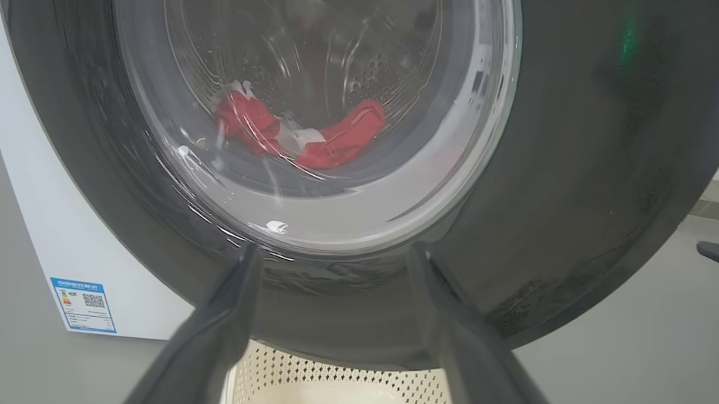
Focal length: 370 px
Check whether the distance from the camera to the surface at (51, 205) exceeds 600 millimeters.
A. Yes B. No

B

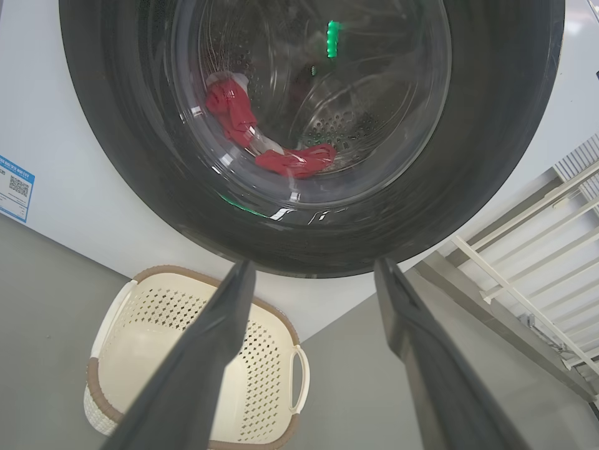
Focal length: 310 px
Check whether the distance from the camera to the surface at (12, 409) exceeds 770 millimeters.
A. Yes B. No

B

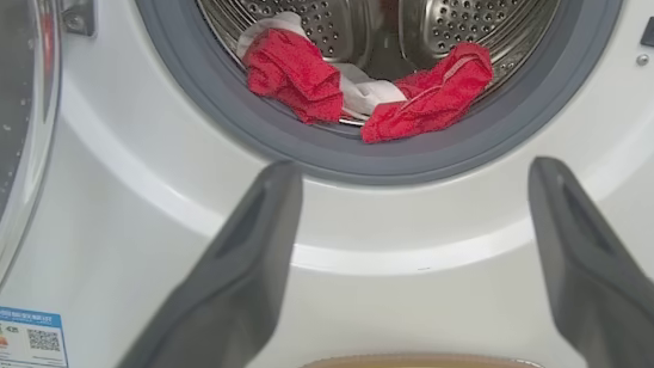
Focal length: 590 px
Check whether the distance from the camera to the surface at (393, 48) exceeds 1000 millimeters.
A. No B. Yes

A

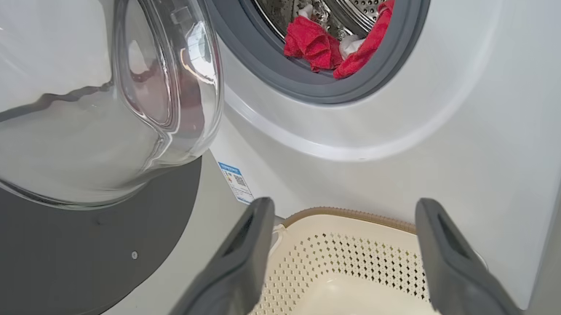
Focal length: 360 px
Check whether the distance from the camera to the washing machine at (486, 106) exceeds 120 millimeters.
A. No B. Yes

B

